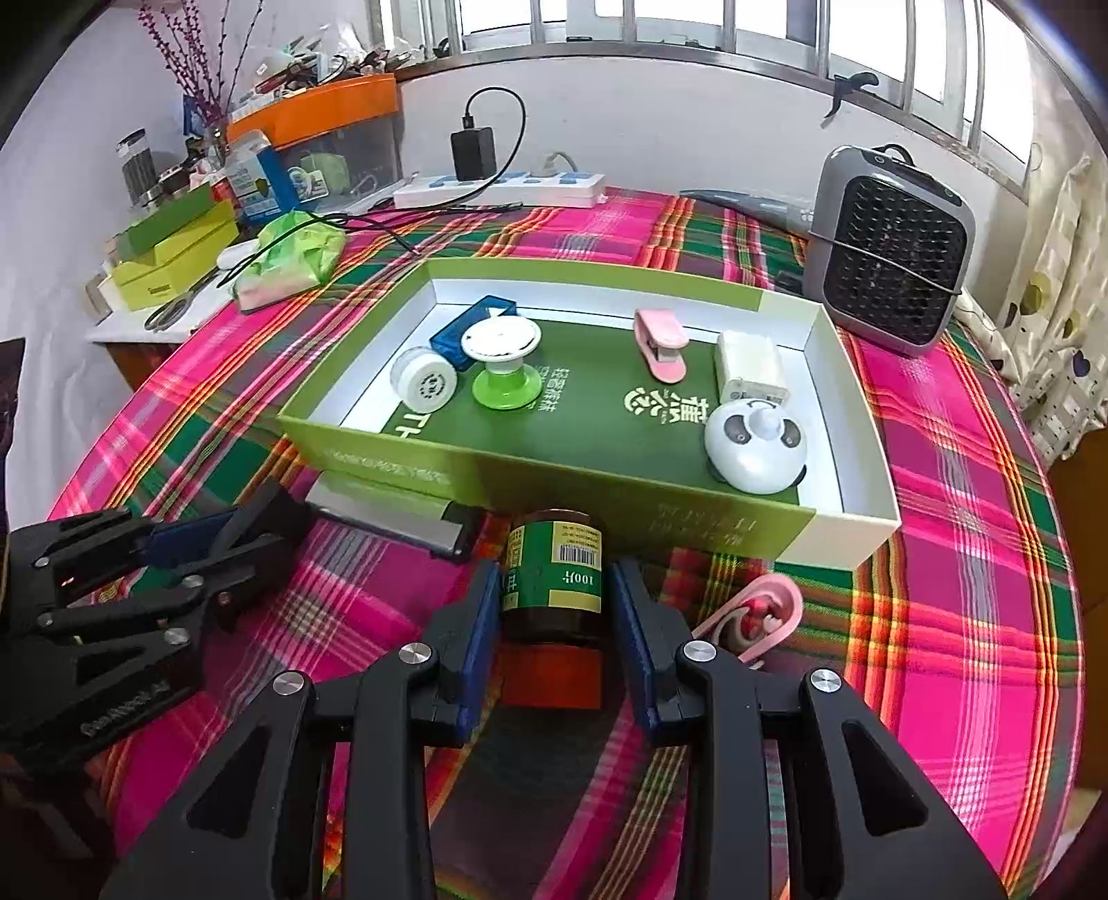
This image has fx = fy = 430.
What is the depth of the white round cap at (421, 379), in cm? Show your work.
True size ≈ 2.7 cm
Endpoints: (400, 401), (444, 357)
Size in pixels = √((444 - 400)² + (401 - 357)²) = 62 px
Distance from the camera = focal length × true size / size in pixels = 430 × 2.7 / 62 = 18.7 cm
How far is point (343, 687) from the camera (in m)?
0.070
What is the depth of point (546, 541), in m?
0.113
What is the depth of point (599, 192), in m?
0.403
